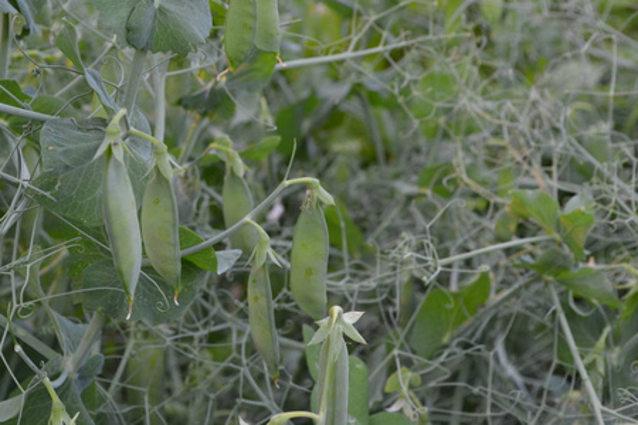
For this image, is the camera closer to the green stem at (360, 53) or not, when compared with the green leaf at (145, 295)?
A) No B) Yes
A) No
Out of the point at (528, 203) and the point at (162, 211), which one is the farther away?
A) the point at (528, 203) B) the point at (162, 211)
A) the point at (528, 203)
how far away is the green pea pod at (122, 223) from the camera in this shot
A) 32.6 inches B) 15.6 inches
B) 15.6 inches
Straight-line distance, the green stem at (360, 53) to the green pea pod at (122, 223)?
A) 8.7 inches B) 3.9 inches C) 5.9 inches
A) 8.7 inches
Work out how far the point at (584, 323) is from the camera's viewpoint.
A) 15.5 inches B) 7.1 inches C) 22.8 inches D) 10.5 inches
C) 22.8 inches
